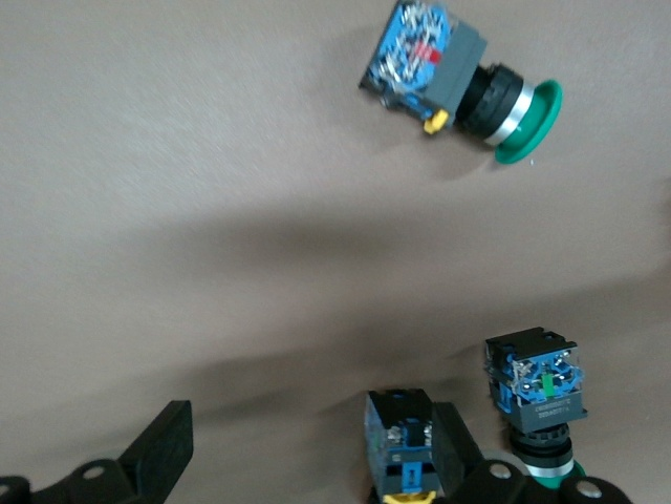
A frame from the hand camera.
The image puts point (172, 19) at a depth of 6.5 in.
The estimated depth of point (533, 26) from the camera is 7.5 in.
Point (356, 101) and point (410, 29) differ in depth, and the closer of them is point (410, 29).
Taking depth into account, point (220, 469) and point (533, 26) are 10.3 in apart.
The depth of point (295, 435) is 8.0 in.
